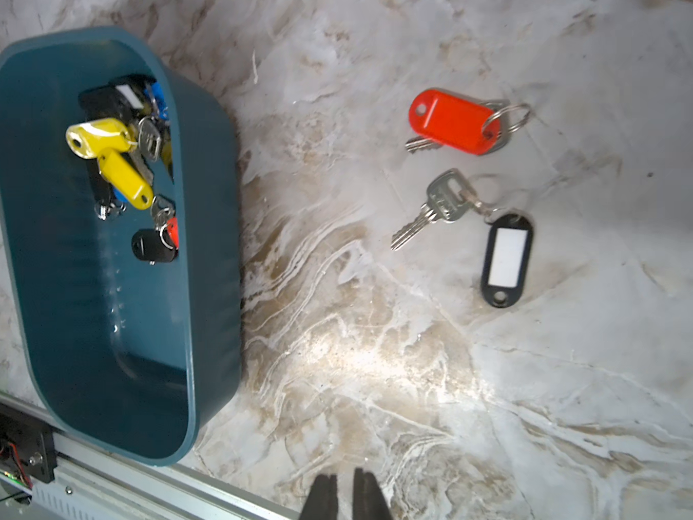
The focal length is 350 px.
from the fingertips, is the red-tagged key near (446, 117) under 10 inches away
Yes.
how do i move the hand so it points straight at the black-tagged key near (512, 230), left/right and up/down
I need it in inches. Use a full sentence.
To point right at the black-tagged key near (512, 230), I need to shift 3.4 inches to the right and 1.3 inches up.
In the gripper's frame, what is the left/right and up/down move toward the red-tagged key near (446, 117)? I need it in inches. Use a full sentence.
Move the gripper 2.1 inches to the right and 3.3 inches up.
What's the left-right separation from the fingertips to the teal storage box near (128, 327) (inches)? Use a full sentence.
The off-center distance of the teal storage box near (128, 327) from the gripper centerline is 7.7 inches to the left.
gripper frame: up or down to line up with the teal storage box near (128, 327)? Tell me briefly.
Shift down.
